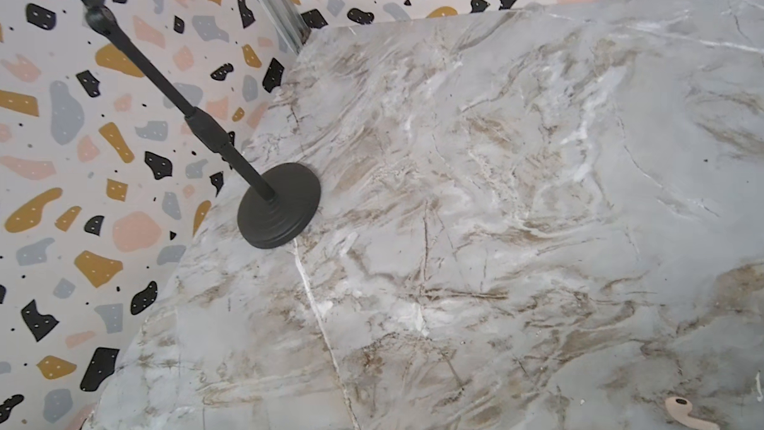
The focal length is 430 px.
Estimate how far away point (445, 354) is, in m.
0.375
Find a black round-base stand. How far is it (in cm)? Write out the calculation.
Location: (273, 223)
Endpoints: (246, 240), (312, 171)
Span in pixels = √((312 - 246)² + (240 - 171)²) = 95 px
Actual span ≈ 11.4 cm
Depth = focal length × actual span / span in pixels = 430 × 11.4 / 95 = 51.6 cm
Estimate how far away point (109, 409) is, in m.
0.495
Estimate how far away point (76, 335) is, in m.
0.545
